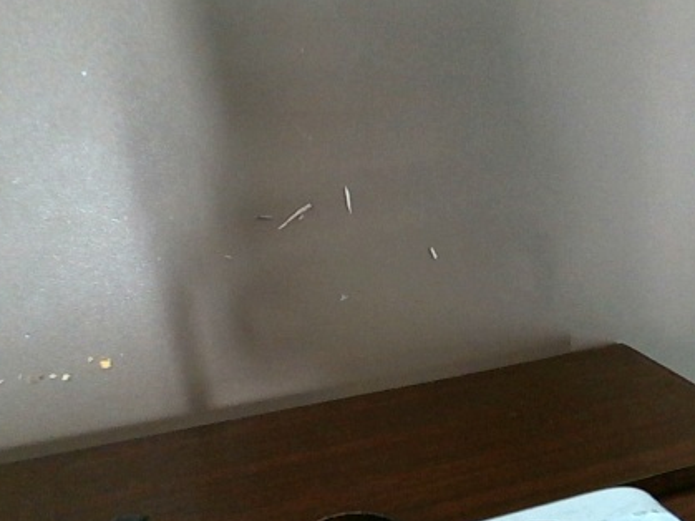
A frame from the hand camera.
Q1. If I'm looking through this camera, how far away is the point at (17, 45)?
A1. Approximately 0.239 metres.

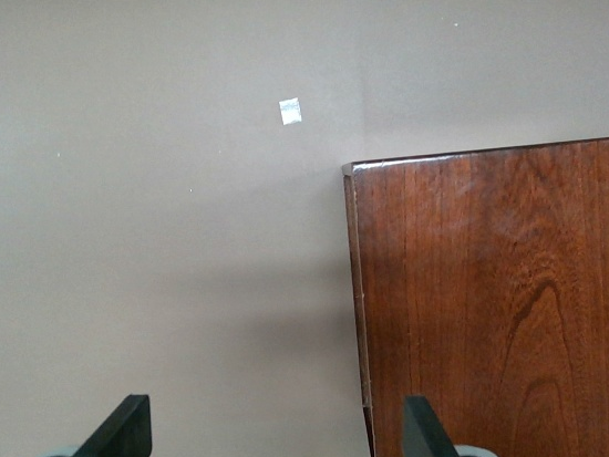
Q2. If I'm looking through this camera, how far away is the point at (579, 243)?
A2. Approximately 0.352 metres.

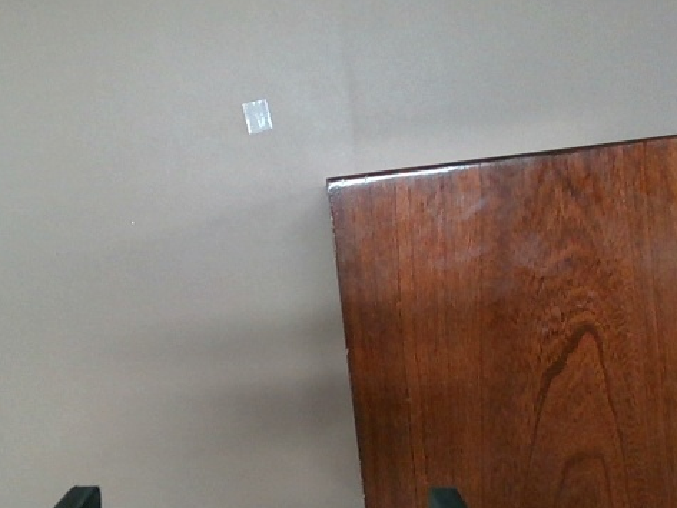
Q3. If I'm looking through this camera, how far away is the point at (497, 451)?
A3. Approximately 0.374 metres.

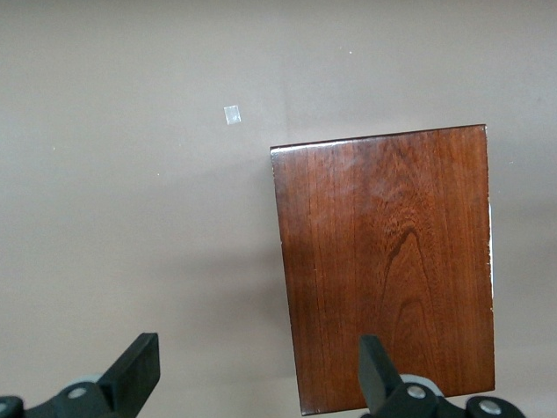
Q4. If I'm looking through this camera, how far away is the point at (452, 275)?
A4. Approximately 0.414 metres.

